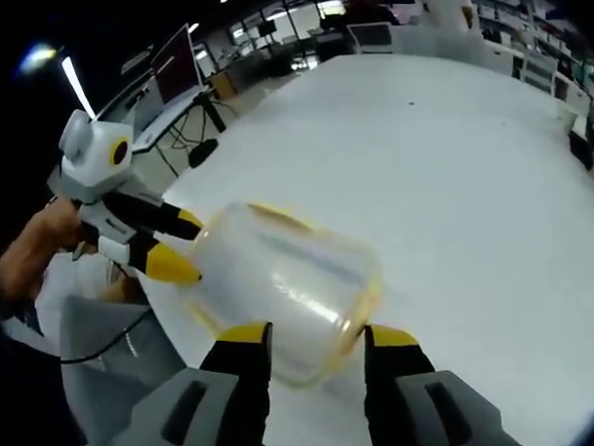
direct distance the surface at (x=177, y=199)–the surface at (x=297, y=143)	29.7cm
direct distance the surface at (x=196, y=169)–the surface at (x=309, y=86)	42.6cm
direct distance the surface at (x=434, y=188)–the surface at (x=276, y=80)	442.6cm
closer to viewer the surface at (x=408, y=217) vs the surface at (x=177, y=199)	the surface at (x=408, y=217)
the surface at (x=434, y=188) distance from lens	21.8cm
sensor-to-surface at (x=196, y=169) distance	48.8cm
